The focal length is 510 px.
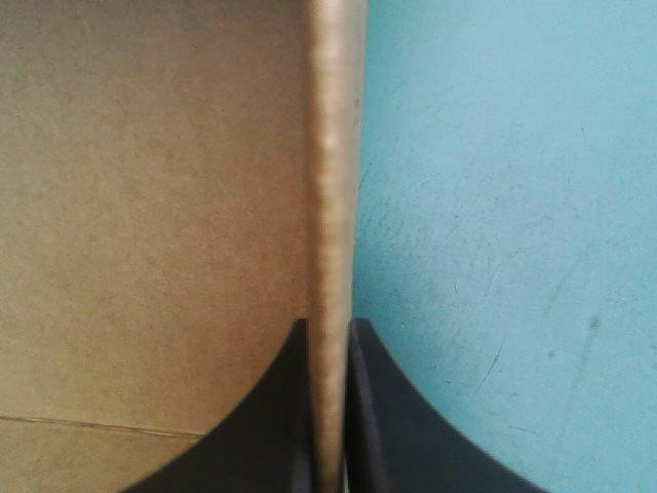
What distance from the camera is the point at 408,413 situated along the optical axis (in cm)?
8.0

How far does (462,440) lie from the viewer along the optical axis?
0.072 metres

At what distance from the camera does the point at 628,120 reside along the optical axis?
15.37 inches

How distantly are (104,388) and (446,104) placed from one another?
32.7cm

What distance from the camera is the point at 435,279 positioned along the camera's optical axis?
38.4 centimetres

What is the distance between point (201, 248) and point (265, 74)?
6.3cm

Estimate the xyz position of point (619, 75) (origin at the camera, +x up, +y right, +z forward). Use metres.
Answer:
(0.115, 0.228, 0.400)

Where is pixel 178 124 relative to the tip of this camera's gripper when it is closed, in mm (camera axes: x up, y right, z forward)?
(64, -50, 43)

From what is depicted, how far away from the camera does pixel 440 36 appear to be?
0.432m

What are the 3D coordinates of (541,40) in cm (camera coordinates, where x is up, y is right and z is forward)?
(14.8, 17.5, 41.7)

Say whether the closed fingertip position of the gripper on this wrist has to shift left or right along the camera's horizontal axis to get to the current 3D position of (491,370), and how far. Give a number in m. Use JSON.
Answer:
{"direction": "right", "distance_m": 0.115}

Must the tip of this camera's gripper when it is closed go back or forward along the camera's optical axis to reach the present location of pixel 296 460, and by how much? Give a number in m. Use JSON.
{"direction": "back", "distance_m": 0.056}

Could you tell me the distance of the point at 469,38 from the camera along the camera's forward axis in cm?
42.7

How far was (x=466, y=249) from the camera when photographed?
38.6 cm

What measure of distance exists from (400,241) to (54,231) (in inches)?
10.41

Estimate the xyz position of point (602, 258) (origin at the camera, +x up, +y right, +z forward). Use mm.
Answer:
(-26, 198, 369)

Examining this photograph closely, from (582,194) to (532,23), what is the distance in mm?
150

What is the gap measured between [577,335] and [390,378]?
31.7 centimetres

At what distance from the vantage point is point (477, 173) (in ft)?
1.308

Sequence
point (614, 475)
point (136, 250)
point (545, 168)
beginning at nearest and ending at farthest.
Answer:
point (136, 250) → point (614, 475) → point (545, 168)

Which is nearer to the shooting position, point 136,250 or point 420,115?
point 136,250

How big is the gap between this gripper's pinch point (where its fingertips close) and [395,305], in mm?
268

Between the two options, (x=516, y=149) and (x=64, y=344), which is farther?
(x=516, y=149)

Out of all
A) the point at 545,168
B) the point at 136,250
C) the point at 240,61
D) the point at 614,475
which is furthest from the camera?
the point at 545,168

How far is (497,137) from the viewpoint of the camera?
1.323 ft

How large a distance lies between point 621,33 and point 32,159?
0.428m
